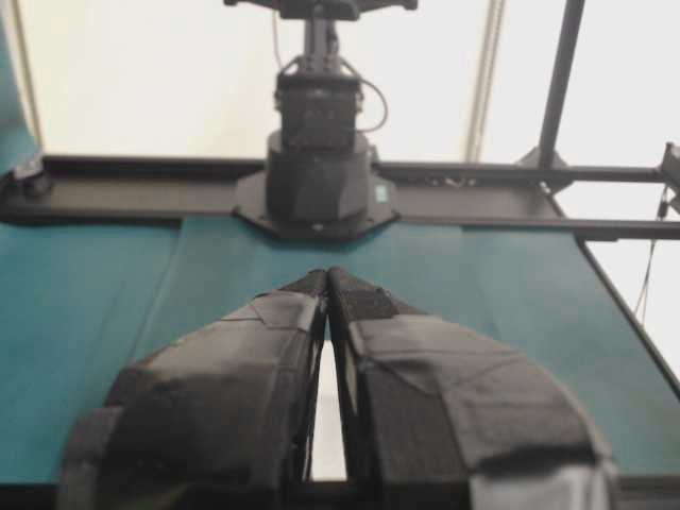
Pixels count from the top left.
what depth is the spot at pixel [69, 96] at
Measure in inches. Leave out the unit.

57.3

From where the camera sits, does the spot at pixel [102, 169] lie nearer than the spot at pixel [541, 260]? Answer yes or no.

no

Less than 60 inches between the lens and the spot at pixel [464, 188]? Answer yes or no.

yes

